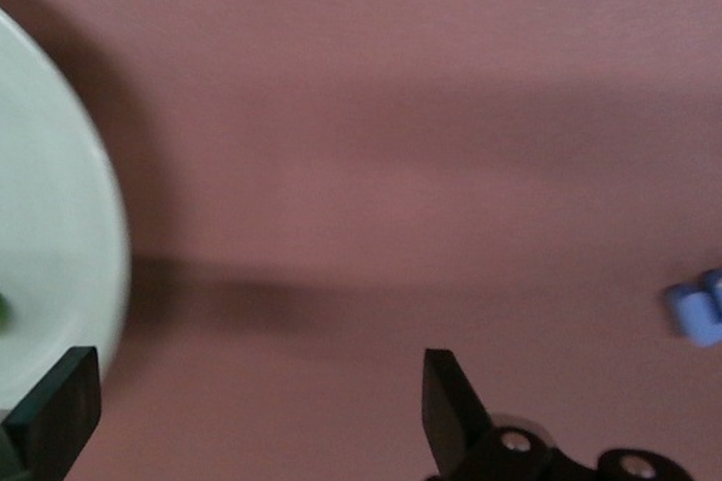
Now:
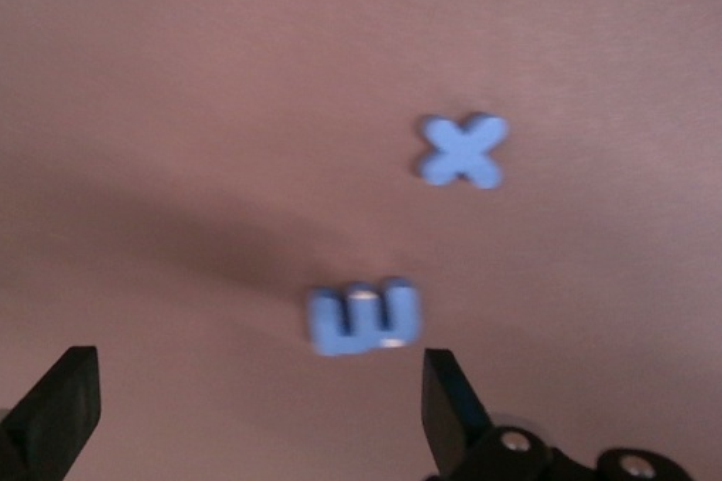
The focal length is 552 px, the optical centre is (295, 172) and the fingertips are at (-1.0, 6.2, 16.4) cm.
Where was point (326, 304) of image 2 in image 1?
[694, 299]
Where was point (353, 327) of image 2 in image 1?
out of view
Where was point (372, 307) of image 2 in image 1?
out of view
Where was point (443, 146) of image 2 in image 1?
out of view
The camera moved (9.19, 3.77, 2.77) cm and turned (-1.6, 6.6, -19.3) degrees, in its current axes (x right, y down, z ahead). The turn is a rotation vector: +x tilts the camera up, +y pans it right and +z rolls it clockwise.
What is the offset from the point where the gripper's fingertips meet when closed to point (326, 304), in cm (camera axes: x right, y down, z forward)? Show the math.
Match in image 1: (694, 299)
Lens distortion: small
Corrected for the turn = (694, 299) rotated by (1.6, -6.6, 19.3) degrees = (547, 380)
Parallax in x = 547 - 326 = 221 px
Pixels from centre = 547 - 295 = 252 px
Depth = (focal length × move right - pixels from centre × move ahead) / parallax = (552 × 9.19 - 252 × 2.77) / 221 = (5072.88 - 698.04) / 221 = 4374.84 / 221 = 19.8 cm
Right of the camera = (x - centre x) × depth / focal length = (326 - 295) × 19.8 / 552 = 1.1 cm
Down from the camera = (y - centre y) × depth / focal length = (304 - 172) × 19.8 / 552 = 4.7 cm
Offset = (right, down, depth) - fingertips = (1.1, 4.7, 19.8) - (-1.0, 6.2, 16.4) = (2.1, -1.5, 3.4) cm
Between the fingers? no
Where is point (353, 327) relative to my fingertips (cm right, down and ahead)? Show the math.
Match in image 1: out of view, so can't triangulate
Depth by eye ≈ 19.5 cm
Right of the camera = (x - centre x) × depth / focal length = (353 - 295) × 19.5 / 552 = 2.0 cm
Down from the camera = (y - centre y) × depth / focal length = (327 - 172) × 19.5 / 552 = 5.5 cm
Offset = (right, down, depth) - fingertips = (2.0, 5.5, 19.5) - (-1.0, 6.2, 16.4) = (3.0, -0.7, 3.1) cm
Between the fingers? no
